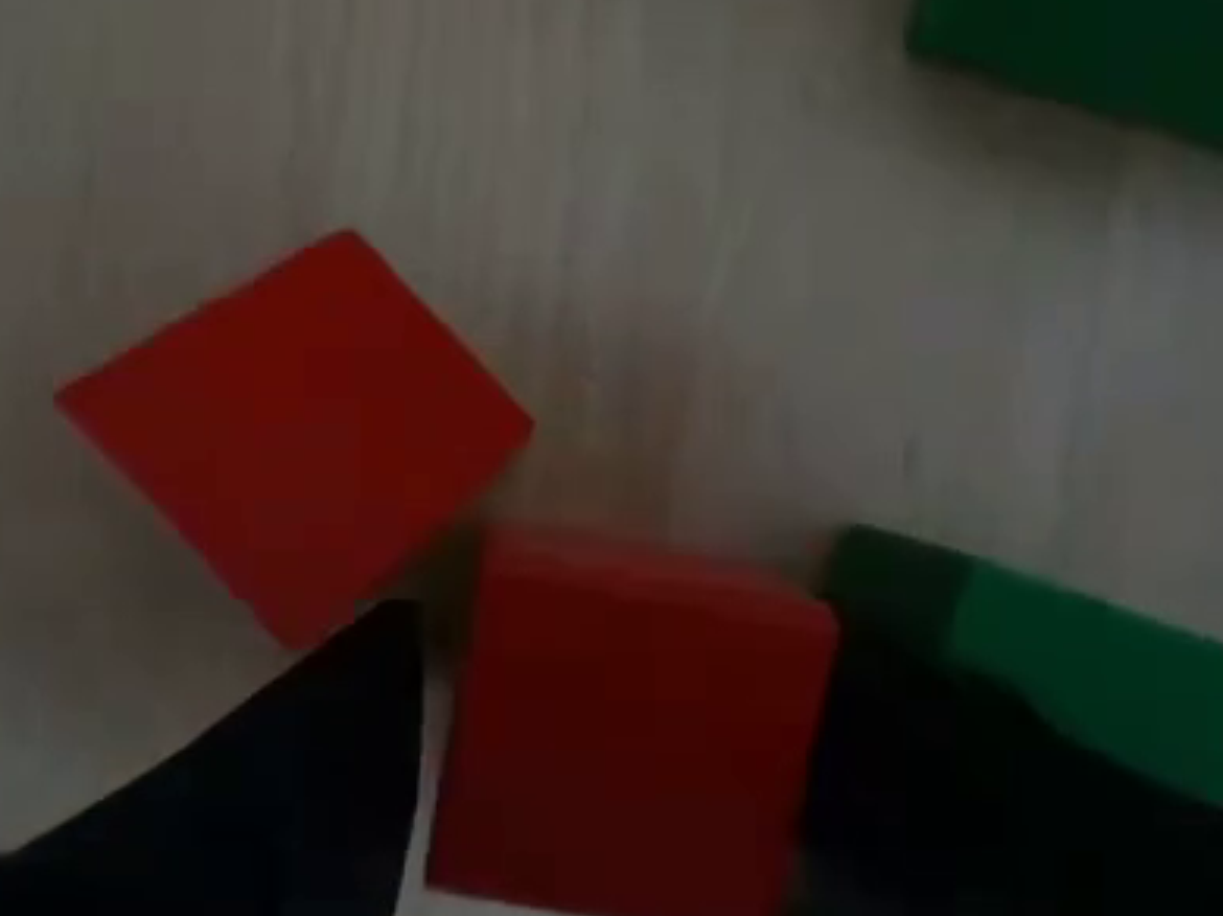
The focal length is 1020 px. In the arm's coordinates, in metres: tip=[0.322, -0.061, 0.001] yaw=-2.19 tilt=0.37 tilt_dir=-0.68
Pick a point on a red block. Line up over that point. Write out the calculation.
Red block: pixel (628, 726)
Spot straight below the gripper: (605, 647)
Gap right in the image ~ 0.000 m
Gap up in the image ~ -0.003 m
Image right, in the arm's axes = (cos(yaw), sin(yaw)) = (cos(-2.19), sin(-2.19)) = (-0.580, -0.814)
Image up, in the arm's axes = (-sin(yaw), cos(yaw)) = (0.814, -0.580)
Move = gap right * image right + gap up * image up = 0.000 * (-0.580, -0.814) + (-0.003) * (0.814, -0.580) = (-0.002, 0.002) m
New position = tip + move = (0.322, -0.061) + (-0.002, 0.002) = (0.320, -0.059) m
Distance to move = sqrt((-0.002)**2 + 0.002**2) = 0.003 m
Lined up already (within 0.02 m)? 0.003 < 0.02, so yes
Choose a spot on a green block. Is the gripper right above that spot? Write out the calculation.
Green block: pixel (1067, 685)
Spot straight below the gripper: (605, 647)
Gap right in the image ~ 0.037 m
Gap up in the image ~ 0.000 m
Image right, in the arm's axes = (cos(yaw), sin(yaw)) = (cos(-2.19), sin(-2.19)) = (-0.580, -0.814)
Image up, in the arm's axes = (-sin(yaw), cos(yaw)) = (0.814, -0.580)
Move = gap right * image right + gap up * image up = 0.037 * (-0.580, -0.814) + 0.000 * (0.814, -0.580) = (-0.021, -0.030) m
New position = tip + move = (0.322, -0.061) + (-0.021, -0.030) = (0.301, -0.091) m
Distance to move = sqrt((-0.021)**2 + (-0.030)**2) = 0.037 m
Lined up (within 0.02 m)? 0.037 >= 0.02, so no
